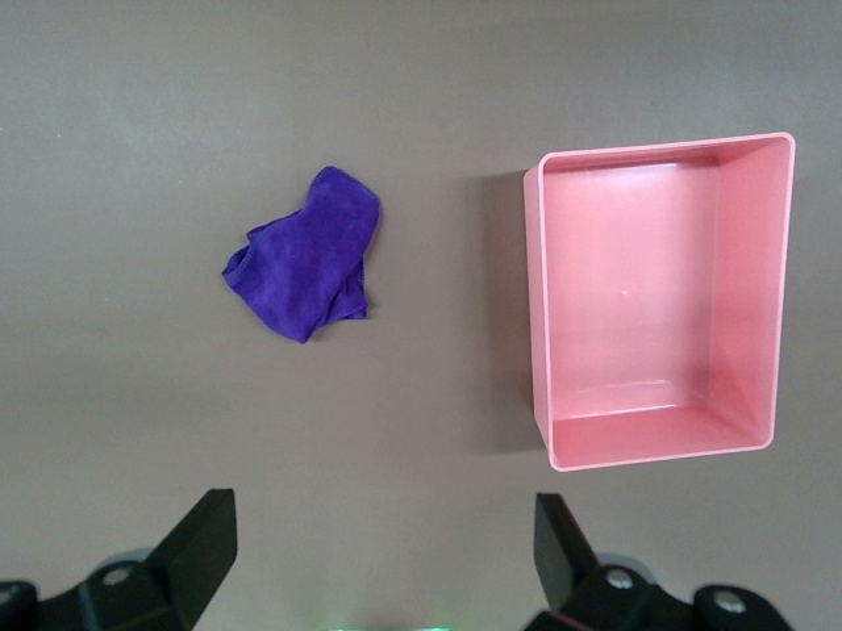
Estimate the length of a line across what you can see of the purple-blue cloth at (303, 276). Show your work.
Real span ≈ 17.3 cm
Opposite edges: (258, 315), (380, 213)
Span in the image = √((380 - 258)² + (315 - 213)²) = 159 px
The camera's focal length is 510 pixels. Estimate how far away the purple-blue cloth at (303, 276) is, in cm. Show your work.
Depth = focal length · real span / span in the image = 510 · 17.3 / 159 = 55.5 cm
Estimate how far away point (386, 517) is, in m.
0.649
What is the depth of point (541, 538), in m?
0.141
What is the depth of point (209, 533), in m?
0.131
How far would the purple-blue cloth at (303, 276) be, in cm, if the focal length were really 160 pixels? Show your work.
Depth = focal length · real span / span in the image = 160 · 17.3 / 159 = 17.4 cm
